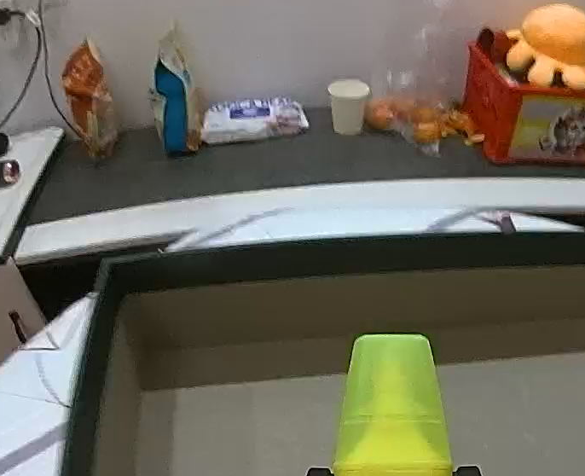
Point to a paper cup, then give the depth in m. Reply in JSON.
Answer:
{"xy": [349, 106], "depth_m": 0.936}

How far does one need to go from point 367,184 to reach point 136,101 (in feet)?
1.688

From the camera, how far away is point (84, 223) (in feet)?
2.714

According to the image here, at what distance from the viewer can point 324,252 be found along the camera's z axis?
7.60 inches

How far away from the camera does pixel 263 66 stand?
99.8 cm

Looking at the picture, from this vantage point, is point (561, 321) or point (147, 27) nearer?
point (561, 321)

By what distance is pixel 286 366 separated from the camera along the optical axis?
0.211 m

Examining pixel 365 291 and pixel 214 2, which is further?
pixel 214 2

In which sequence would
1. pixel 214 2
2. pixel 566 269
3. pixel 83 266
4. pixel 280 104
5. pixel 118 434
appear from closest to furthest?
1. pixel 118 434
2. pixel 566 269
3. pixel 83 266
4. pixel 214 2
5. pixel 280 104

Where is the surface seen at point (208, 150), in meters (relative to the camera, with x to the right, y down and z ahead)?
(-0.155, -0.162, 0.950)

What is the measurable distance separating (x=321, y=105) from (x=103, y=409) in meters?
0.952

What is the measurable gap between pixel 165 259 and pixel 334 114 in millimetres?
812

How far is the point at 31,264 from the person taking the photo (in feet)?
2.605

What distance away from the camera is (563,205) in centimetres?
79.5

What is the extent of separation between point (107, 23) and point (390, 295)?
3.033ft

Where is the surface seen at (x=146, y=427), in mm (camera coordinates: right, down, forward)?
(-61, 72, 195)

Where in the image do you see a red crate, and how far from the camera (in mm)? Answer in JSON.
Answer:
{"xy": [558, 116], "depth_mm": 824}

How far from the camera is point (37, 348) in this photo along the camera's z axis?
9.31 inches

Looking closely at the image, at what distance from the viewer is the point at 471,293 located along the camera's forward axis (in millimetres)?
204

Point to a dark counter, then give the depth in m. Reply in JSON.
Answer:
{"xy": [273, 162], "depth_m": 0.905}
